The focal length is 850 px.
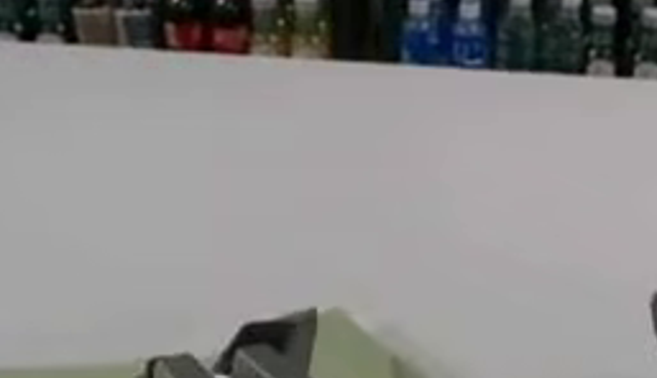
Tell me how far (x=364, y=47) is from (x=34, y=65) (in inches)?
30.13

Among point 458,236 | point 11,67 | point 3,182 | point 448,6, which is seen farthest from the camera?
point 448,6

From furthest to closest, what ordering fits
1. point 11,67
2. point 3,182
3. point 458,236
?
point 11,67 → point 3,182 → point 458,236

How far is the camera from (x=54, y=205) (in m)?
0.51

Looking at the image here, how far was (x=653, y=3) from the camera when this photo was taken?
1.33 meters

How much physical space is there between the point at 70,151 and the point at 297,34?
0.89 m

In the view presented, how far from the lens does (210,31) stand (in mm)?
1442

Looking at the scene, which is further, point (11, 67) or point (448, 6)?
point (448, 6)

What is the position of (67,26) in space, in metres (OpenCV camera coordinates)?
(-0.427, -0.274, 1.494)

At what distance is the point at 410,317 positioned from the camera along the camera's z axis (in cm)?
41.5

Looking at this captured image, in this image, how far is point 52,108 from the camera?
1.978 feet

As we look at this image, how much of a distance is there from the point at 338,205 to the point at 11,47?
332 mm

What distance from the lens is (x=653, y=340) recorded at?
391 mm

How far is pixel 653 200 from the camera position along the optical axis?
0.48m

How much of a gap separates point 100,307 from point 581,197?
26.8 cm

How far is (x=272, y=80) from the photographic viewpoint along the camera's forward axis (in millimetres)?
631

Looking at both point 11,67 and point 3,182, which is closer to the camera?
point 3,182

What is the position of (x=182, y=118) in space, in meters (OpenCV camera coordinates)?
(-0.094, -0.048, 0.587)

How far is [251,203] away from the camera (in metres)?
0.50

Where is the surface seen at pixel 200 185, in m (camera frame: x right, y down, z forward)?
(-0.073, -0.003, 0.521)

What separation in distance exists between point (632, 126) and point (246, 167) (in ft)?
0.85

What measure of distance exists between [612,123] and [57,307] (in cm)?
36.0
